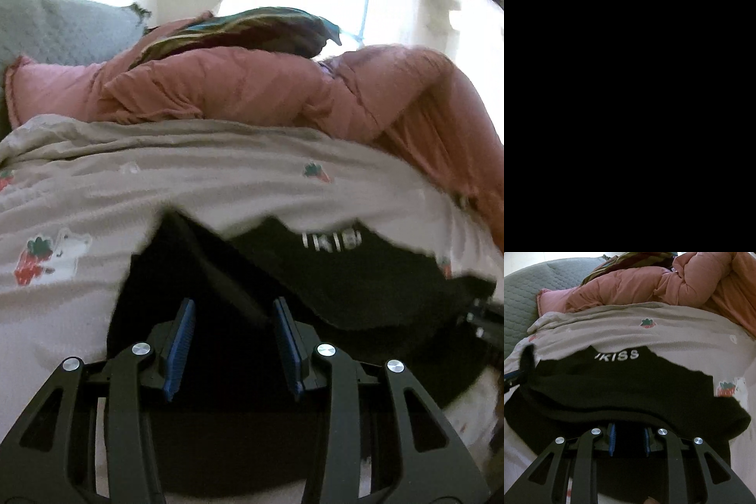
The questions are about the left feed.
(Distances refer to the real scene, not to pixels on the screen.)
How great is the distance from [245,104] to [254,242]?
30.6 cm

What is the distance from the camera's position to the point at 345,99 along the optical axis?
409 millimetres

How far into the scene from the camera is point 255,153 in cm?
39.2

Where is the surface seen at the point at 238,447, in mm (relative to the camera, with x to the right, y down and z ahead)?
(-6, 132, 121)

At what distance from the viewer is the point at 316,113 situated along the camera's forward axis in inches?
17.18

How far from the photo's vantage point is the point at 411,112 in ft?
1.443

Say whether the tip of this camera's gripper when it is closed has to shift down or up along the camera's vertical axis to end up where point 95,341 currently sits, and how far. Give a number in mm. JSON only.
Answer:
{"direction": "down", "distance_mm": 39}

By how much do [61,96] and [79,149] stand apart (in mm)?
206

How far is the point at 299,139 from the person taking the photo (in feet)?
1.451

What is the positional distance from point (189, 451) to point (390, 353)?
18.2 cm

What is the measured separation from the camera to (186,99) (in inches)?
14.11

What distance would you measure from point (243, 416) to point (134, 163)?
0.364m

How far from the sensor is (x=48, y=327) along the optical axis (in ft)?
0.462

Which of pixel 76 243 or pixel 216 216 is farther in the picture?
pixel 216 216

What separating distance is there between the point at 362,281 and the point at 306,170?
0.782 feet

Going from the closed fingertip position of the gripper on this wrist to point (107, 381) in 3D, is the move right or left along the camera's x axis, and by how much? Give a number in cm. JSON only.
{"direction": "left", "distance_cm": 3.4}

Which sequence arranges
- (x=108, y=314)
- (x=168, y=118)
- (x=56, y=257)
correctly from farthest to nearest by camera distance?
(x=168, y=118), (x=56, y=257), (x=108, y=314)

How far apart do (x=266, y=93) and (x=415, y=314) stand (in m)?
0.440

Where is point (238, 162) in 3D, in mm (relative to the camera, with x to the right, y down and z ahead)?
(-20, -144, 366)

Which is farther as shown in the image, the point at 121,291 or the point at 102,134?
the point at 102,134

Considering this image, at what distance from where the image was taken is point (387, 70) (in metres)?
0.350

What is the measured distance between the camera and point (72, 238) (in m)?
0.208

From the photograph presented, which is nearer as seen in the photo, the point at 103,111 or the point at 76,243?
the point at 76,243

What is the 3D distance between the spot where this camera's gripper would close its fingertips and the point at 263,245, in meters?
0.125

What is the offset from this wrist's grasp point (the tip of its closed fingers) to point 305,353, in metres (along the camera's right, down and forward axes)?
(0.030, 0.003, -0.053)

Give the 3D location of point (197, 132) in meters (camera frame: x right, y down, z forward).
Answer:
(-0.096, -0.221, 0.394)

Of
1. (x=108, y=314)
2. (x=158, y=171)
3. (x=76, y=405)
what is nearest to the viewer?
(x=76, y=405)
